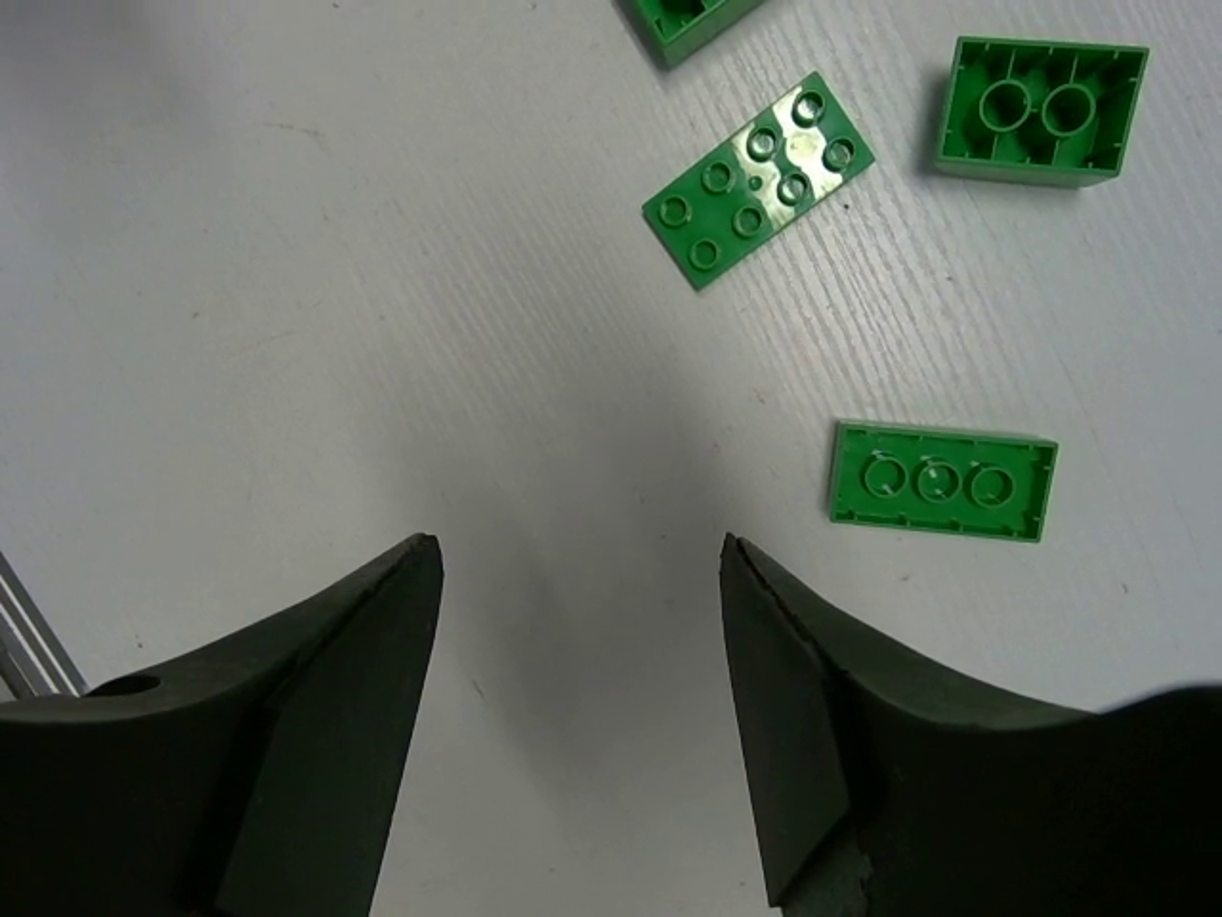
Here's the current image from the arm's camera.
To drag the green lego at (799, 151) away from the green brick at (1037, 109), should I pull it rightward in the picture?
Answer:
no
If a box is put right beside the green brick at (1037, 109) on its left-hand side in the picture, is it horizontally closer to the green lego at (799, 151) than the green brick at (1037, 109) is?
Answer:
yes
